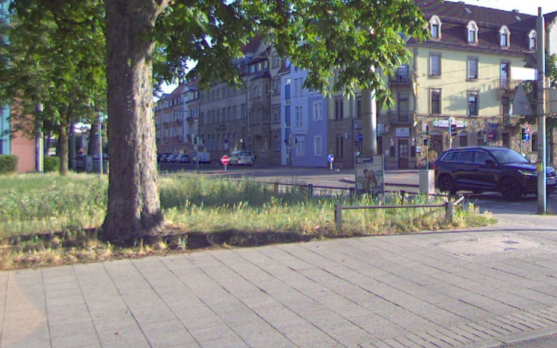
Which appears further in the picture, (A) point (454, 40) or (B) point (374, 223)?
(A) point (454, 40)

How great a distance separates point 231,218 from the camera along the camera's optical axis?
9201mm

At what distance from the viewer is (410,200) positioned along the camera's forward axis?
11.3 m

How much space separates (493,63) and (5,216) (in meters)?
54.5

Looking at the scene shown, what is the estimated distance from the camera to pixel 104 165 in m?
8.30

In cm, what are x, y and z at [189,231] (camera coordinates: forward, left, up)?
(835, 112, -73)

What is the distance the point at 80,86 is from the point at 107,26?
5.85 meters

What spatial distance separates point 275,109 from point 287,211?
7000cm

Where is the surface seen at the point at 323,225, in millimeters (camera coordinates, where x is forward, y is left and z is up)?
(9000, -697, -753)

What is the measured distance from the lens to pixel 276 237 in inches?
332

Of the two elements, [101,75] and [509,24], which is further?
[509,24]

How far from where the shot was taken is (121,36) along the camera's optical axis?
319 inches

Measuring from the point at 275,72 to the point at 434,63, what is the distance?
28.9 meters

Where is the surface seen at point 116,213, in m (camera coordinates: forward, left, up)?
(8.23, 2.01, -0.47)

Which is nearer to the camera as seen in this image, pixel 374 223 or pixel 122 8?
pixel 122 8

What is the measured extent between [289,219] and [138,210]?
2248 millimetres

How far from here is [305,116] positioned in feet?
231

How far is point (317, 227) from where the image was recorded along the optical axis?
345 inches

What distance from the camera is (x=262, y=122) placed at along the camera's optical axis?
81.7 m

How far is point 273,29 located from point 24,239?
6.85 meters

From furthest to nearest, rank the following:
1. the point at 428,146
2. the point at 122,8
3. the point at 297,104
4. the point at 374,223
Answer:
1. the point at 297,104
2. the point at 428,146
3. the point at 374,223
4. the point at 122,8

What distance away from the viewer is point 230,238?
8279 millimetres

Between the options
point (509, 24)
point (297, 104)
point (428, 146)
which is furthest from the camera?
point (297, 104)
